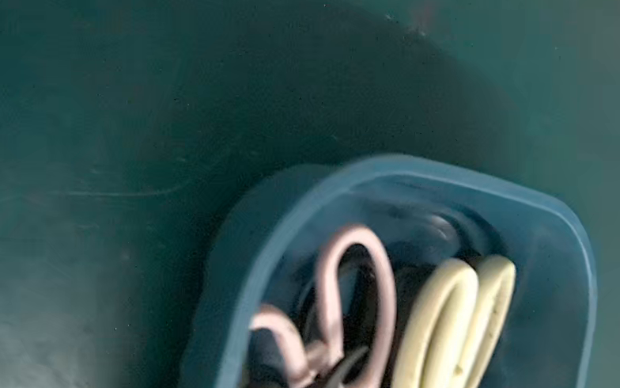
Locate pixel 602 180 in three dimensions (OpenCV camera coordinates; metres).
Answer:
(0.185, -0.008, 0.311)

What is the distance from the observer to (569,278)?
219mm

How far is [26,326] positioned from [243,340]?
0.263 feet

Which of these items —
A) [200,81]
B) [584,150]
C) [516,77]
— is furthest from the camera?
[584,150]

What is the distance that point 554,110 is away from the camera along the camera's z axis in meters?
0.282

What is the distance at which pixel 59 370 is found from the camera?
19.1 cm

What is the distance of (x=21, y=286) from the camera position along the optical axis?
0.181 metres

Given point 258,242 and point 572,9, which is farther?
point 572,9

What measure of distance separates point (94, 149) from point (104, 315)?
5.2 cm

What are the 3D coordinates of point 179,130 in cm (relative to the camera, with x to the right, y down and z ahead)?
(-4.4, -2.2, 19.4)

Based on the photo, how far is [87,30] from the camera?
0.579 feet

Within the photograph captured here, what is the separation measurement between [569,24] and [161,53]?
0.221 m

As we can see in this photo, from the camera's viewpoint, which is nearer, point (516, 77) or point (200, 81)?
point (200, 81)

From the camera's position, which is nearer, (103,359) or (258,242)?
(258,242)

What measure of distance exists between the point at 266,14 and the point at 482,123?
122 mm

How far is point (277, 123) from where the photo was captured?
0.209 metres

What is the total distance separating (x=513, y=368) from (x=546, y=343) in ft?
0.069

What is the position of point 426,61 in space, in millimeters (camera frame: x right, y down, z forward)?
(55, -58, 236)

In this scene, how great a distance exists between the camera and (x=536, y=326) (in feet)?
0.770

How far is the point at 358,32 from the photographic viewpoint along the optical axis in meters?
0.219

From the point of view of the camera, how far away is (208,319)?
0.168 metres

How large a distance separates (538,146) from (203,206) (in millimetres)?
185

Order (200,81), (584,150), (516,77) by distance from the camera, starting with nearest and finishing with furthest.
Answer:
(200,81) < (516,77) < (584,150)
